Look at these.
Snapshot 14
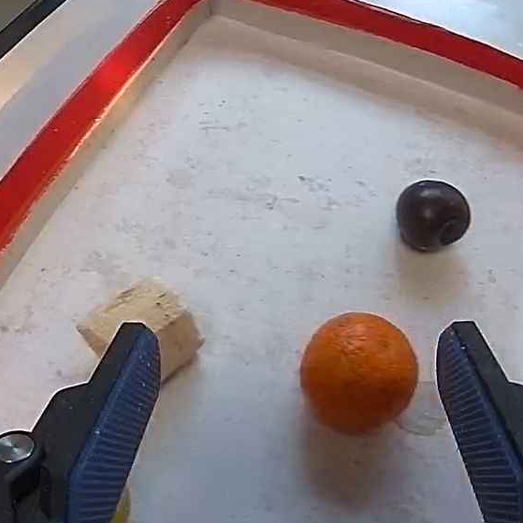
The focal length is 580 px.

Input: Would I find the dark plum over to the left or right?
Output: Right.
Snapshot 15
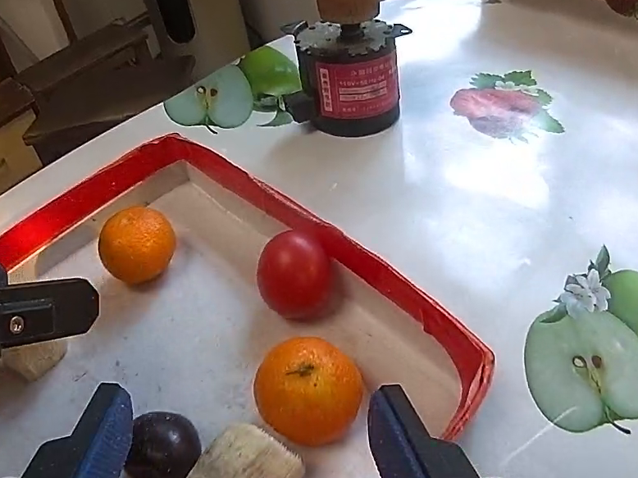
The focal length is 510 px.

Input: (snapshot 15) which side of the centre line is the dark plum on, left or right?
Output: Left.
